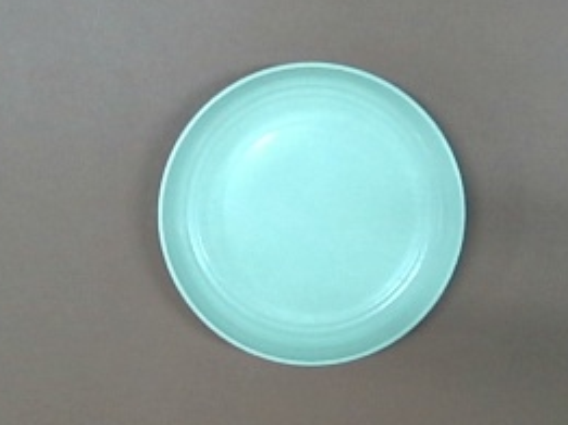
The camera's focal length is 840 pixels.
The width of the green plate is 7.9 inches.
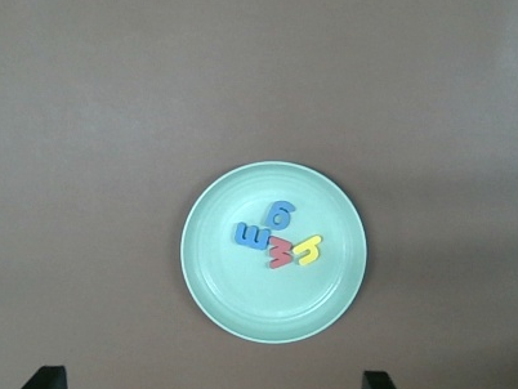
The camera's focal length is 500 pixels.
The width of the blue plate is 7.9 inches.
